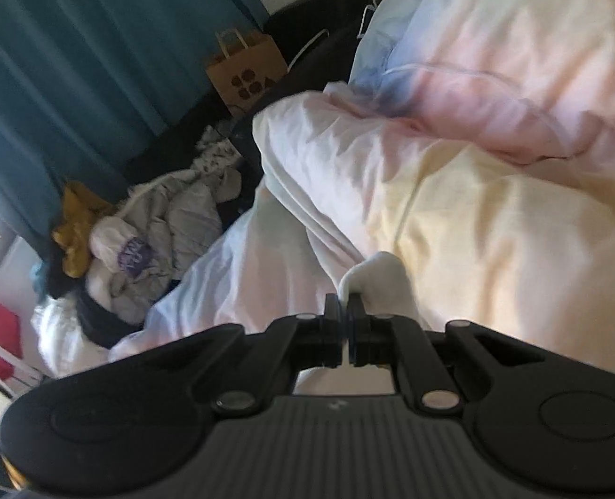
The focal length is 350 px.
how far between the surface at x=527, y=284 and the surface at x=448, y=261
Options: 4 centimetres | 13 centimetres | 7 centimetres
Answer: 7 centimetres
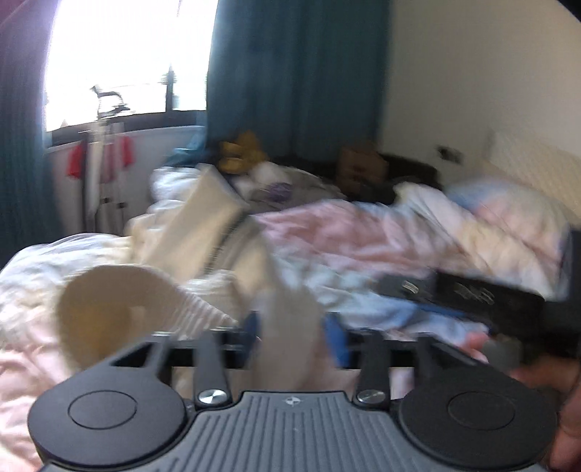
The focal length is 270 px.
how far between the surface at x=150, y=379 and the surface at x=490, y=83
Options: 193 centimetres | 467 centimetres | 300 centimetres
Answer: 193 centimetres
